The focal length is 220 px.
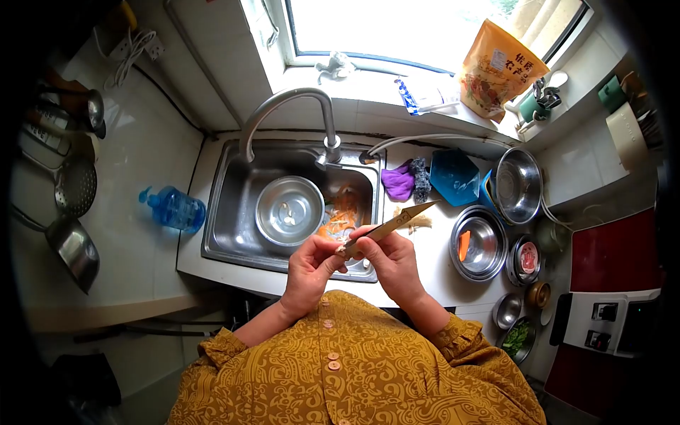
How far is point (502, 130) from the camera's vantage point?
53.2 cm

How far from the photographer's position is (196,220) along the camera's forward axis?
2.084 feet

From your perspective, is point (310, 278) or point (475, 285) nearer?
point (310, 278)

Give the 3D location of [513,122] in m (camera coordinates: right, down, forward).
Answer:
(0.619, -0.331, 0.540)

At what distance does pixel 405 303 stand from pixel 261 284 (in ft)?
1.676

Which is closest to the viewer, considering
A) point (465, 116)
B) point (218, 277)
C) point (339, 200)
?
point (465, 116)

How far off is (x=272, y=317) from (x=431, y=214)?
1.814ft

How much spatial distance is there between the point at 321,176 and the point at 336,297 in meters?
0.509

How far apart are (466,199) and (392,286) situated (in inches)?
21.72

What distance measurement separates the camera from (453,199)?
0.630m

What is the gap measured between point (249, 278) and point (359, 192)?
49.9cm

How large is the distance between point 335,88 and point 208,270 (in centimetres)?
70.1

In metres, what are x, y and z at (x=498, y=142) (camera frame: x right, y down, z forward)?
(0.548, -0.253, 0.579)

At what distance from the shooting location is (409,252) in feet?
0.897

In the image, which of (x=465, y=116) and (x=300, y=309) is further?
(x=465, y=116)

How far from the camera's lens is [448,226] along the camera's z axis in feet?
2.119

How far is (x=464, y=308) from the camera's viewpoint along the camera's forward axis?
0.594m

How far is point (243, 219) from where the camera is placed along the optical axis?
82.2cm

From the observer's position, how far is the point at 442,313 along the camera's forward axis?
27.6 cm

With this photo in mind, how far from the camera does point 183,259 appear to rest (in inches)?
24.83

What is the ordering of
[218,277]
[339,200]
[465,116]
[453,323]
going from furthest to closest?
[339,200] > [218,277] > [465,116] > [453,323]

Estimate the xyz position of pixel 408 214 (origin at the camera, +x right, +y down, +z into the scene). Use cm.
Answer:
(8.5, -0.1, 26.2)

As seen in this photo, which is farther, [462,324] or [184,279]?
[184,279]
